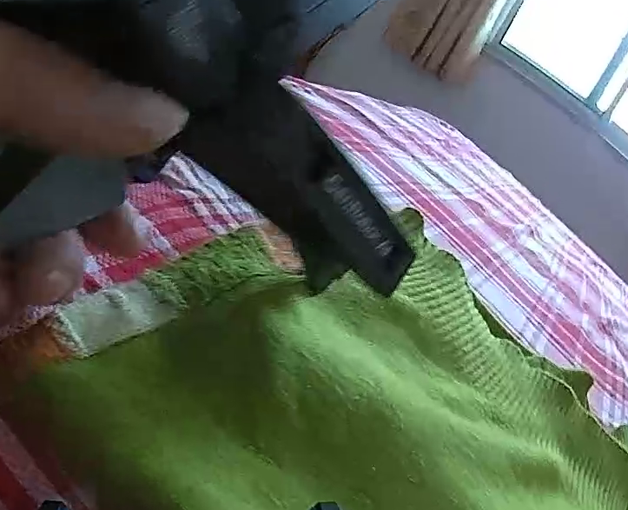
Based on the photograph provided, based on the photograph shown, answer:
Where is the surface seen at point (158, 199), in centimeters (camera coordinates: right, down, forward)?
(-6.9, -2.6, 23.4)

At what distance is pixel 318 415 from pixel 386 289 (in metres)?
0.041

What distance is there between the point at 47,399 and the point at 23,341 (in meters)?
0.020

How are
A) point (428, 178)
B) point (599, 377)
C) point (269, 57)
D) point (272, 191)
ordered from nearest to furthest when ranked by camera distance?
point (269, 57) → point (272, 191) → point (599, 377) → point (428, 178)

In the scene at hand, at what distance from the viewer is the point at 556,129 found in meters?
1.899

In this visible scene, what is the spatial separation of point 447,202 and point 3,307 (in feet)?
1.597

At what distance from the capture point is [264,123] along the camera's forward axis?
0.381 ft

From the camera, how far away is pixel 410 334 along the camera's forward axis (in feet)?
0.760

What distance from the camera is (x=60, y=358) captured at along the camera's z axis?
12.5cm

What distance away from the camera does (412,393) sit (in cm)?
18.6

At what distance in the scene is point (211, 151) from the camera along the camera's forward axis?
0.131 metres

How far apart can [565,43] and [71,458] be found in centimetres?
230.3

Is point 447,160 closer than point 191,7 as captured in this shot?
No

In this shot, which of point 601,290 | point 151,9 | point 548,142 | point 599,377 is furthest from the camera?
point 548,142

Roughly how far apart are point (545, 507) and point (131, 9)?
211 millimetres

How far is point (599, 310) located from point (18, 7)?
69.4 centimetres

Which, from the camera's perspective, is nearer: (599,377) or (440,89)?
(599,377)

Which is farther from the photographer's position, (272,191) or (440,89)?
(440,89)

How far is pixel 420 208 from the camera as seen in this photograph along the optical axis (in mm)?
455

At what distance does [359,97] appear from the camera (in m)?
0.842

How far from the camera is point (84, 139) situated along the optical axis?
0.286ft

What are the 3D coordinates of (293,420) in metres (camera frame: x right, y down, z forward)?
(-0.005, 0.046, 0.145)

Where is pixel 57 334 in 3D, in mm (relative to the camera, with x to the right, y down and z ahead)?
(-69, 20, 131)
